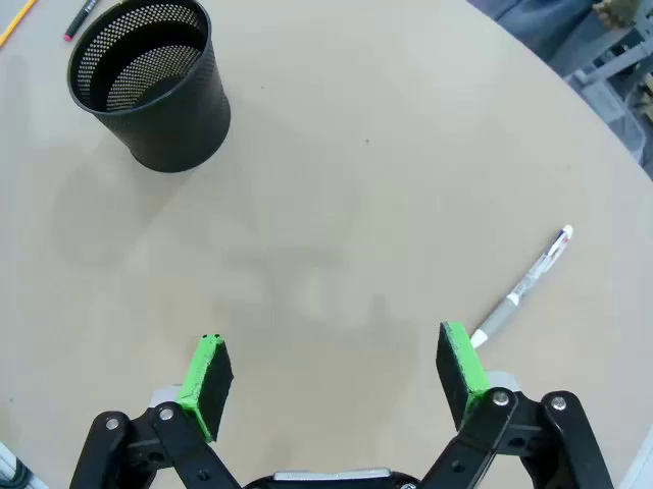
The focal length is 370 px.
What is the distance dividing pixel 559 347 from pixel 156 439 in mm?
312

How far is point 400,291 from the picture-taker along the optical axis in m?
0.254

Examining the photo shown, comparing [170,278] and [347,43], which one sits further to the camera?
[347,43]

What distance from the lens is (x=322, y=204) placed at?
252mm

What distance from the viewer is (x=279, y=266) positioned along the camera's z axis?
244 mm

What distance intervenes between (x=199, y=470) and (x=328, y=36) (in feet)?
0.980

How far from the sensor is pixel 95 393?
21.7 cm

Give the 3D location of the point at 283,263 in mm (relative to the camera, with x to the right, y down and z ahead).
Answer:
(-29, 8, 245)

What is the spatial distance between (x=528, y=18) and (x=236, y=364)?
1018 mm

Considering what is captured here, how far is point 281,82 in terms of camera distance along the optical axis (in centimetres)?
25.7

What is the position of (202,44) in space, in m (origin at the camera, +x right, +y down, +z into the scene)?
(-0.073, -0.122, 0.185)

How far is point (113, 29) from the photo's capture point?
6.24 inches

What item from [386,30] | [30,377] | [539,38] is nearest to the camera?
[30,377]

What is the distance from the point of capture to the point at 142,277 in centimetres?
23.1

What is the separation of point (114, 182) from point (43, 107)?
112mm

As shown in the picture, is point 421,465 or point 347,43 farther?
point 347,43

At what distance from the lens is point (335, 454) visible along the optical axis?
0.778ft

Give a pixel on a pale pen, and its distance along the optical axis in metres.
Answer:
(520,291), 0.267 metres
